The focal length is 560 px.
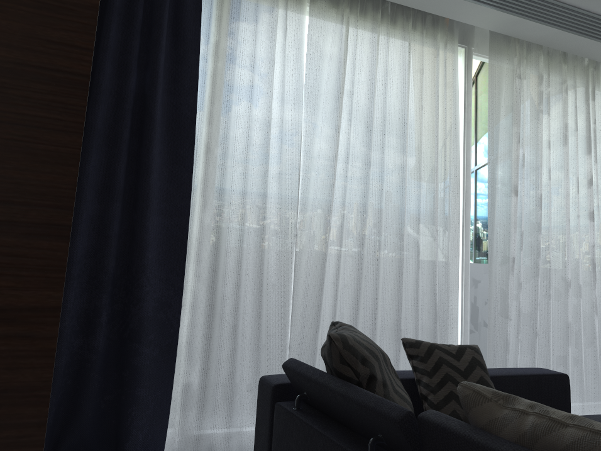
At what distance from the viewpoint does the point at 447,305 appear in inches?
134

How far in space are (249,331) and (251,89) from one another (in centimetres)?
127

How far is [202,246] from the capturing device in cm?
285

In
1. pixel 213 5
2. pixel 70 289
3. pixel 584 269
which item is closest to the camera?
pixel 70 289

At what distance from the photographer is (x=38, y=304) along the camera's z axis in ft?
3.17

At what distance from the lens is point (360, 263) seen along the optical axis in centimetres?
314

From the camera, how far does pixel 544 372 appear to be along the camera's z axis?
9.38 feet

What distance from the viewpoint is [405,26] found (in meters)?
3.35

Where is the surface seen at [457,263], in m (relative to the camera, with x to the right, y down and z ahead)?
(0.97, 0.23, 3.45)

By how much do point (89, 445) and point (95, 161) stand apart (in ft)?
4.10

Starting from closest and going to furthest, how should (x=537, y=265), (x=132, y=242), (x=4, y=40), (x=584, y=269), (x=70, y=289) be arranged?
1. (x=4, y=40)
2. (x=70, y=289)
3. (x=132, y=242)
4. (x=537, y=265)
5. (x=584, y=269)

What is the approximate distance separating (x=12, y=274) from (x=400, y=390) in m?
1.46

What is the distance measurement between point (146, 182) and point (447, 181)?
73.6 inches

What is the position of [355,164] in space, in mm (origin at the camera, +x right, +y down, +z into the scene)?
(322, -357, 3226)

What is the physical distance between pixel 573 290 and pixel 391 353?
148 centimetres

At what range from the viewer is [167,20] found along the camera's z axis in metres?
2.72

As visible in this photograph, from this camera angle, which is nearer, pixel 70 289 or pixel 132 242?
pixel 70 289

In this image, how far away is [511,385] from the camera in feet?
8.99

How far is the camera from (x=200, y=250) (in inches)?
112

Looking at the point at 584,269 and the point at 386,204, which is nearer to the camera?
the point at 386,204

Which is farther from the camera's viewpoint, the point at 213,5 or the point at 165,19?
the point at 213,5

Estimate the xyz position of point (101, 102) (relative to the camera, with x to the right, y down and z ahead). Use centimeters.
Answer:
(-92, -57, 254)

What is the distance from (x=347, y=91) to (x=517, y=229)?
1455 millimetres
